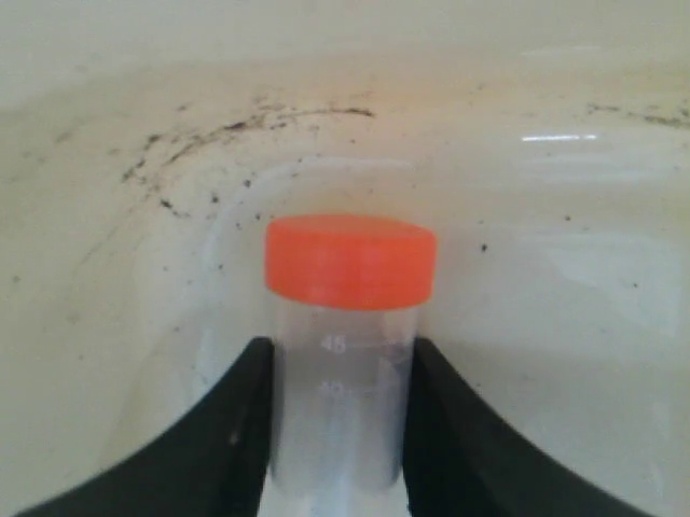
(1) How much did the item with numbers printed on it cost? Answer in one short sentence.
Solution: I can't tell its price from the photo.
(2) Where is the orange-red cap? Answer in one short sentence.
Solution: It is on top of the clear plastic tube.
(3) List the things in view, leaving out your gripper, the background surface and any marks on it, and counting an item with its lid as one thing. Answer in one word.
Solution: Tube
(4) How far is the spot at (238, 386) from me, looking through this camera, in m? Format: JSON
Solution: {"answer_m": 0.089}
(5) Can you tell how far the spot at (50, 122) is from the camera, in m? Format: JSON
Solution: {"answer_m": 0.127}
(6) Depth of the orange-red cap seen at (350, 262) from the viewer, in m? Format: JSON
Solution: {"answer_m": 0.088}
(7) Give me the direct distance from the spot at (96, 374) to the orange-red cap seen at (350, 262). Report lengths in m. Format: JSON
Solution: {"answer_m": 0.084}
